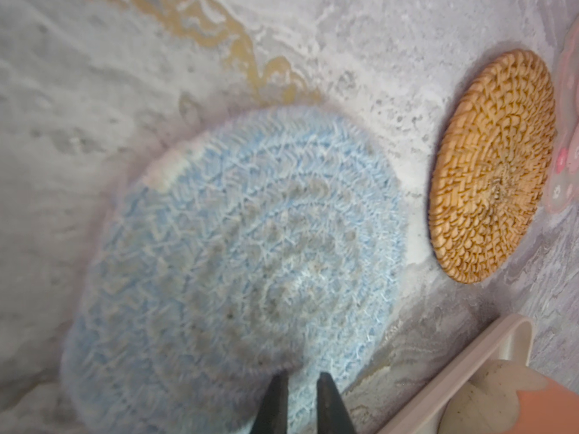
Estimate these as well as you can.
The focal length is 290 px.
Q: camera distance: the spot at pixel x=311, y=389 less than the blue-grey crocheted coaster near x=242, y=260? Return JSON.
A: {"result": false}
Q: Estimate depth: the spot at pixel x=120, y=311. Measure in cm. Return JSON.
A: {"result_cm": 7.2}
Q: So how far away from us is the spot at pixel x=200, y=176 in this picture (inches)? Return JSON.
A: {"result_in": 2.9}
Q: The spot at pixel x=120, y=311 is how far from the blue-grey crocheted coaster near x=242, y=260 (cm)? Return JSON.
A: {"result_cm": 3.2}
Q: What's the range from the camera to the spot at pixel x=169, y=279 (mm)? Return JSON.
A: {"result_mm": 77}
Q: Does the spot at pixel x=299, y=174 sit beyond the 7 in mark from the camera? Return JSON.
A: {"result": false}
